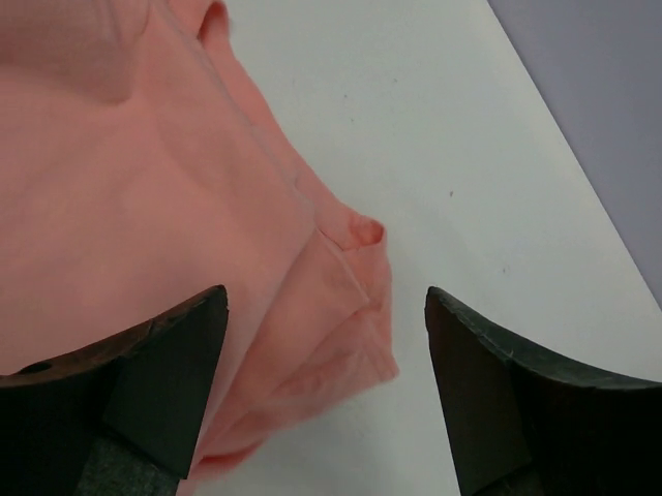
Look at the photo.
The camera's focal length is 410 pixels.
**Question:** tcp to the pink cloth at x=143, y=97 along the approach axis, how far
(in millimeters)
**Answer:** ~77 millimeters

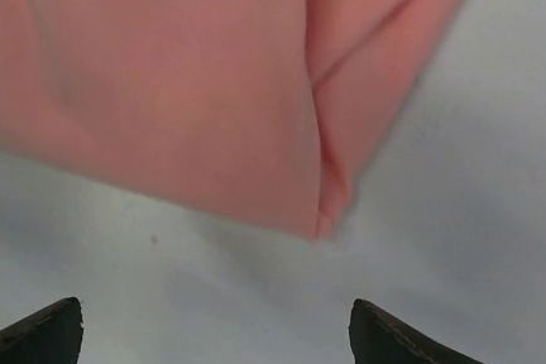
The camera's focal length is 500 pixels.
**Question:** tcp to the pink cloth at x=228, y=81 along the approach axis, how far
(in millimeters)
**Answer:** ~51 millimeters

